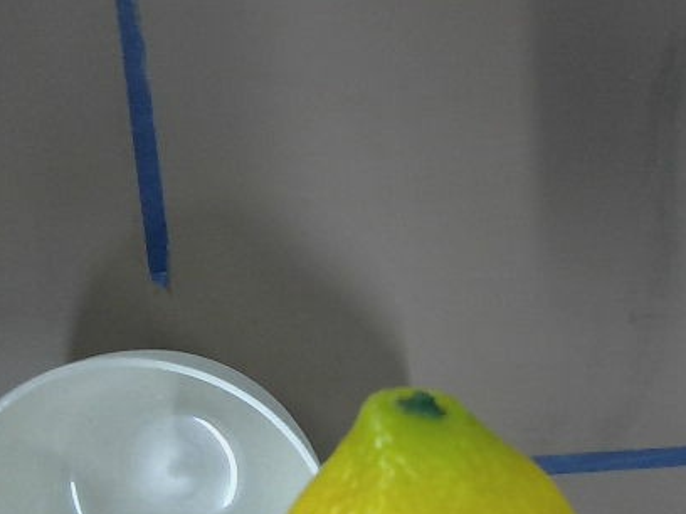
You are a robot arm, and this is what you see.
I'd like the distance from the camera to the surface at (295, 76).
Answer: It's about 327 mm away.
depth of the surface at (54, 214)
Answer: Close to 341 mm.
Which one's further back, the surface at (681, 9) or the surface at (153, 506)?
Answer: The surface at (153, 506), I'd say.
